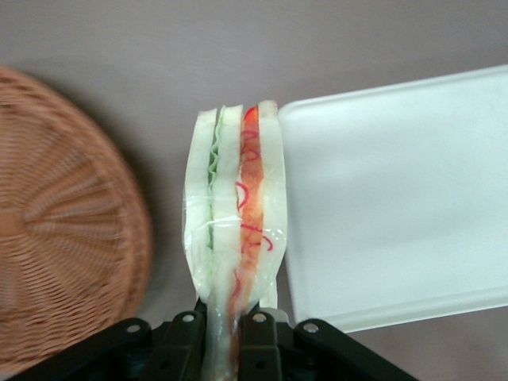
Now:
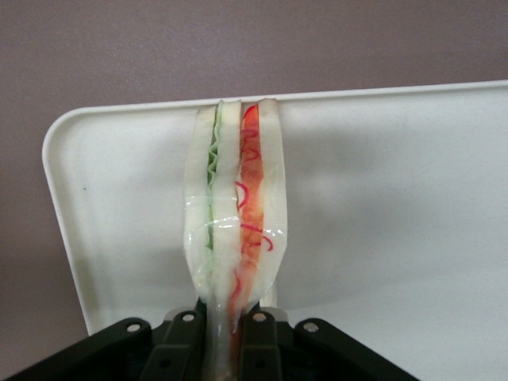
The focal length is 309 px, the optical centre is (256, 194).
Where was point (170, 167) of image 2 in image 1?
[339, 135]
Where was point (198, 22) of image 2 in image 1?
[360, 35]
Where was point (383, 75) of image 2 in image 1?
[483, 55]
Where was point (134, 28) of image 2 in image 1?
[318, 43]
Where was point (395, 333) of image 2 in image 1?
[494, 242]
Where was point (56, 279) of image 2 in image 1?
hidden
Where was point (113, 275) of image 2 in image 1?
[296, 218]
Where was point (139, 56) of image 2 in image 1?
[320, 61]
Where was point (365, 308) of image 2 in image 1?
[471, 224]
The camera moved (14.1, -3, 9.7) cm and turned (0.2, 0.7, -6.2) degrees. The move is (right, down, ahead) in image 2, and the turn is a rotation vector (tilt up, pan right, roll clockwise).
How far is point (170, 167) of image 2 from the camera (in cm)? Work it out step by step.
Match in image 1: (339, 135)
Lens distortion: small
Without the rotation = (339, 135) rotated by (-0.2, -0.7, 6.2) degrees = (341, 145)
Shift in x = 341 - 170 = 171 px
Pixels from centre = 341 - 256 = 85 px
Depth = (focal length × move right - pixels from centre × move ahead) / shift = (309 × 14.1 - 85 × 9.7) / 171 = (4356.9 - 824.5) / 171 = 3532.4 / 171 = 20.7 cm
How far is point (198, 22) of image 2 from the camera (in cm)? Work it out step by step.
Match in image 1: (360, 35)
Lens distortion: small
Without the rotation = (360, 35) rotated by (-0.2, -0.7, 6.2) degrees = (372, 49)
Shift in x = 372 - 198 = 174 px
Pixels from centre = 372 - 256 = 116 px
Depth = (focal length × move right - pixels from centre × move ahead) / shift = (309 × 14.1 - 116 × 9.7) / 174 = (4356.9 - 1125.2) / 174 = 3231.7 / 174 = 18.6 cm
